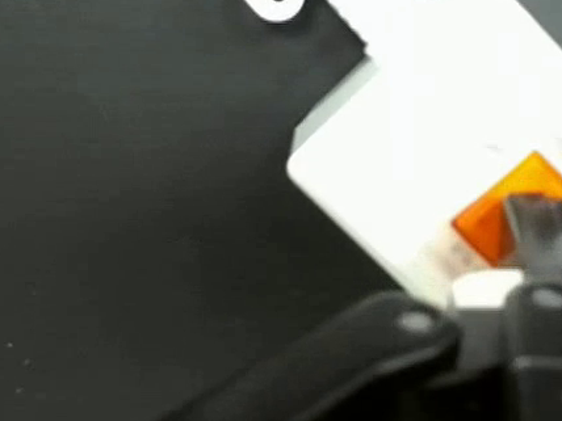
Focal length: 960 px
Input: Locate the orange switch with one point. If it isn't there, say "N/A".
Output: (x=490, y=218)
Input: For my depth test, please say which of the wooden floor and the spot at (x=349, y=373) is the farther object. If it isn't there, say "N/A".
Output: N/A
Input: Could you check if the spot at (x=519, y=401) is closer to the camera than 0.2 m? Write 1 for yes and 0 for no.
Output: 1
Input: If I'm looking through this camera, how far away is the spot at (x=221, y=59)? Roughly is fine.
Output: 0.21 m
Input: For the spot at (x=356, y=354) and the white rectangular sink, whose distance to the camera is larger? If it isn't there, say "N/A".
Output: N/A
